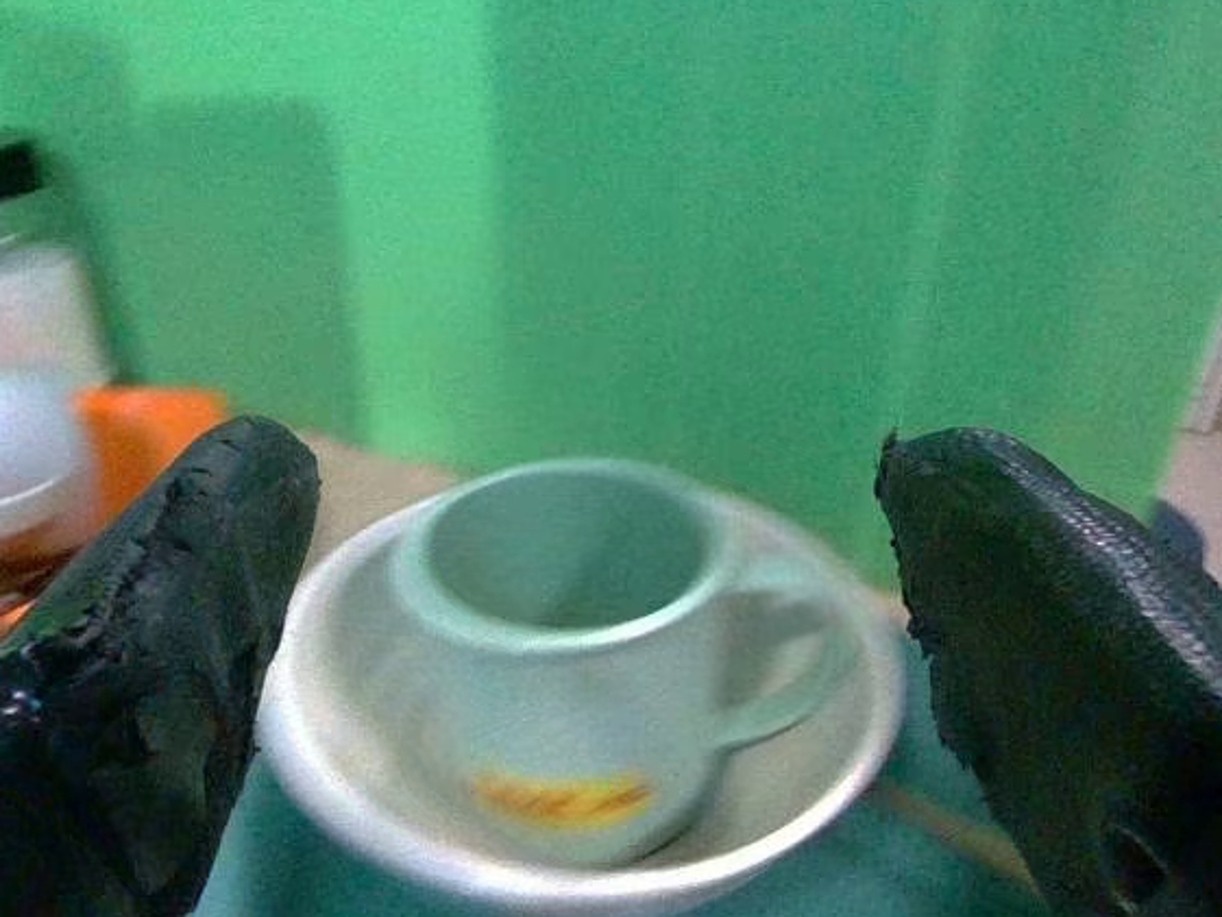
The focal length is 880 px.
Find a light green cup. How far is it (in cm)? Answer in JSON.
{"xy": [580, 700], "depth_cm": 18.0}
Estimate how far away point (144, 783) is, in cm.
6.4
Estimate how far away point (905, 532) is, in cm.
9.3
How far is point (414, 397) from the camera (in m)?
0.390
